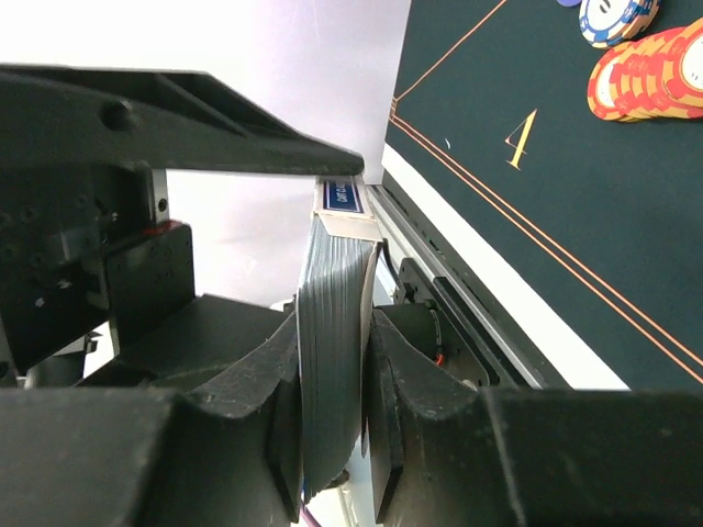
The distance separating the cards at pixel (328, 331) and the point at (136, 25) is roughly 53.6 centimeters.
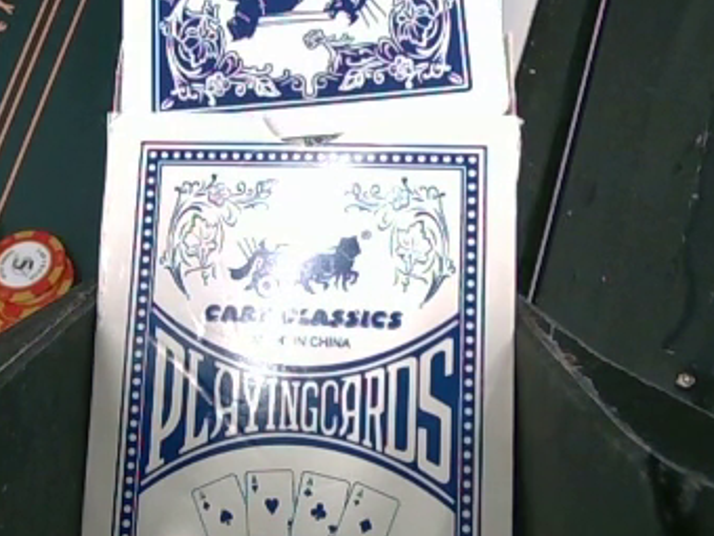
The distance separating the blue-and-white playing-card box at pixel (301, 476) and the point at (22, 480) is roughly 4.0 centimeters.
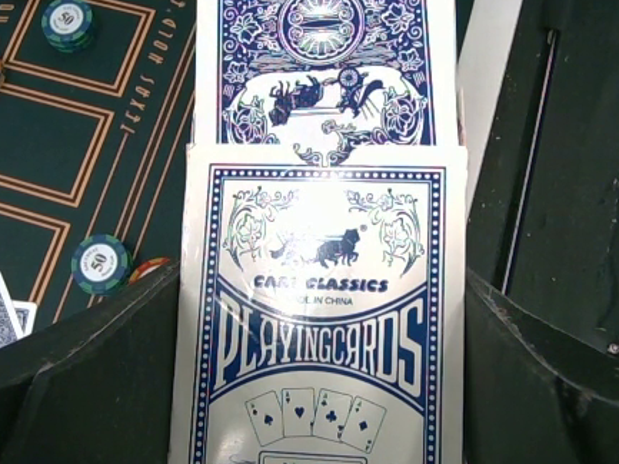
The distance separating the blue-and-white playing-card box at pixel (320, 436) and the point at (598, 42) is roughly 41.5 centimeters.
